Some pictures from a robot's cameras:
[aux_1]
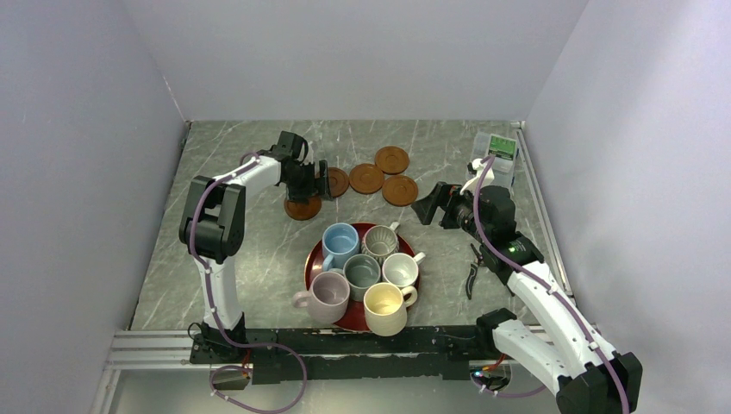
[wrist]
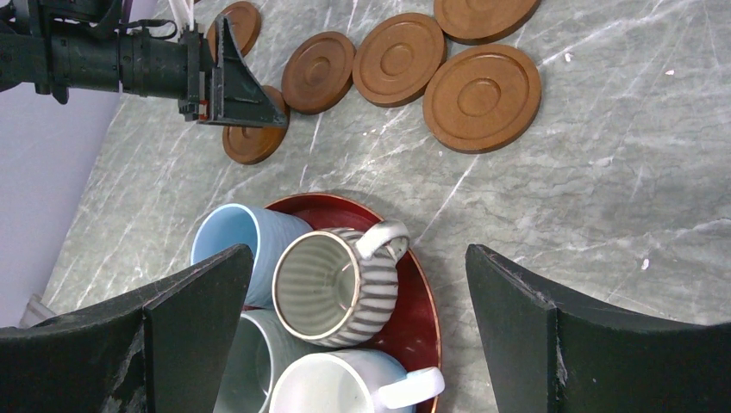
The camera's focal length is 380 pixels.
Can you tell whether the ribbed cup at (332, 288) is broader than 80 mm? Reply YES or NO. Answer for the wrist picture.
YES
